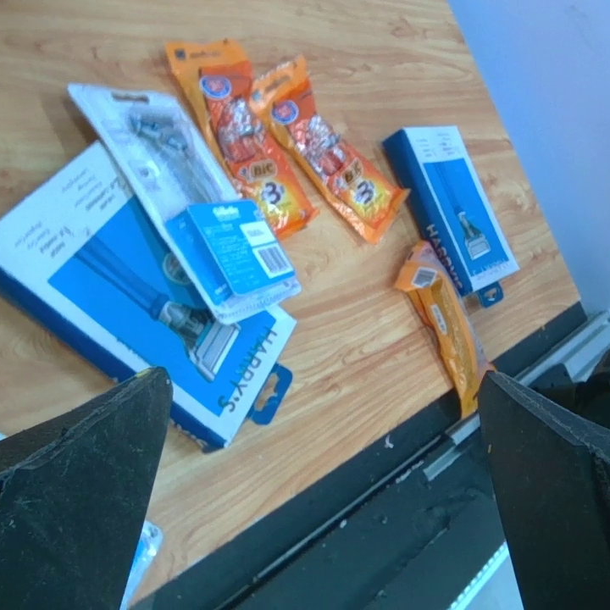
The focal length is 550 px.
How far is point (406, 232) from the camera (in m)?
0.593
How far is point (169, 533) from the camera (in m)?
0.350
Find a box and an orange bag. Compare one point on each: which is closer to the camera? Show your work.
Box: pixel (72, 255), depth ≈ 32.9 cm
Orange bag: pixel (212, 66), depth ≈ 45.9 cm
Comparison: 32.9 < 45.9
Answer: box
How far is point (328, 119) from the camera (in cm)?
56.7
